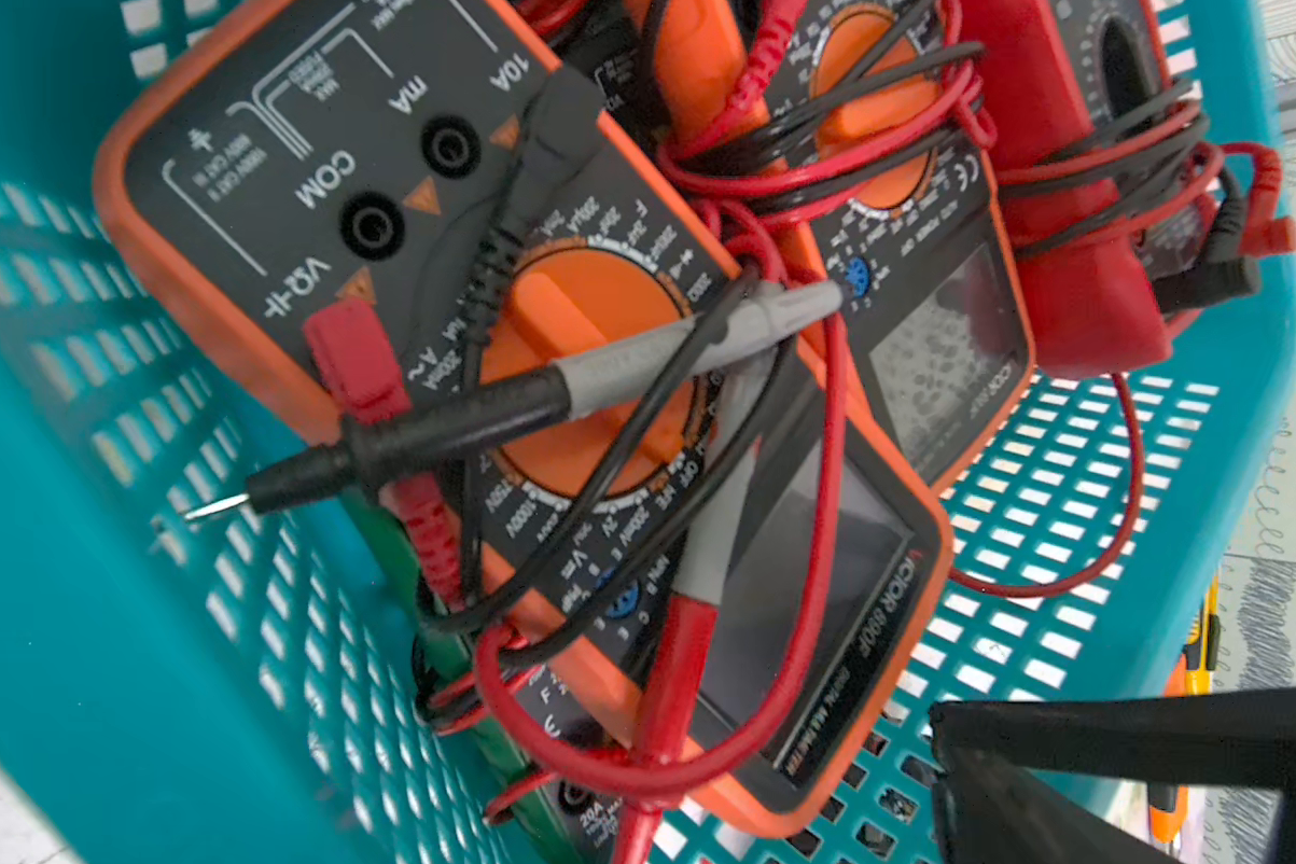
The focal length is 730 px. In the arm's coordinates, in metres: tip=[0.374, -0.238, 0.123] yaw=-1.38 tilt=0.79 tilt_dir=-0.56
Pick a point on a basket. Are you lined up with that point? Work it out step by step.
Basket: pixel (221, 701)
Where the gripper would land, going straight down: (521, 746)
Error right in the image ≈ -0.046 m
Error up in the image ≈ 0.021 m
Image right, in the arm's axes = (cos(yaw), sin(yaw)) = (cos(-1.38), sin(-1.38)) = (0.190, -0.982)
Image up, in the arm's axes = (-sin(yaw), cos(yaw)) = (0.982, 0.190)
Move = error right × image right + error up × image up = -0.046 × (0.190, -0.982) + 0.021 × (0.982, 0.190) = (0.012, 0.049) m
Target = tip + move = (0.374, -0.238) + (0.012, 0.049) = (0.386, -0.189) m
Distance to move = √(0.012² + 0.049²) = 0.050 m
Lined up (within 0.02 m)? 0.050 ≥ 0.02, so no
